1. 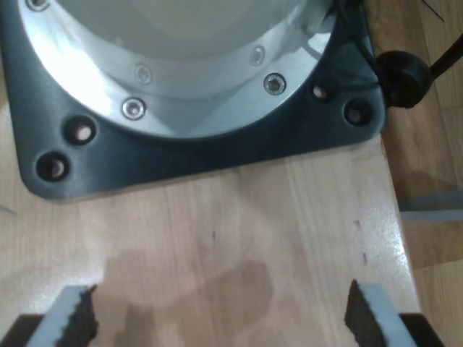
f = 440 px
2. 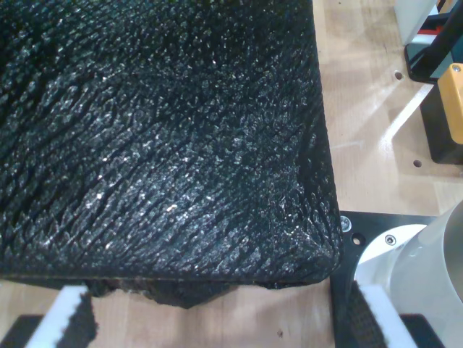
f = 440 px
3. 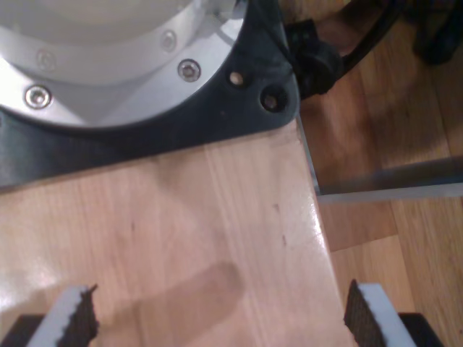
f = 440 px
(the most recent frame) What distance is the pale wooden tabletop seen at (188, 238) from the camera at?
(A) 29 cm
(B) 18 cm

(B) 18 cm

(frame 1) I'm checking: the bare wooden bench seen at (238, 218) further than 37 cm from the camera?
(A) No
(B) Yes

(A) No

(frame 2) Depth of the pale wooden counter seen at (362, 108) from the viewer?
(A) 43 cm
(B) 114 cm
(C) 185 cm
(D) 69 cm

(A) 43 cm

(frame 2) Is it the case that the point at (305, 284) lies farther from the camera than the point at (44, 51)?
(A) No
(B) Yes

(A) No

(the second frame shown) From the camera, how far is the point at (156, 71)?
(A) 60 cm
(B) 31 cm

(B) 31 cm

